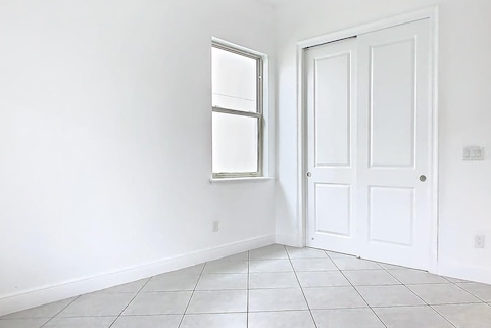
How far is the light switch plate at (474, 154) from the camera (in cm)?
285.0
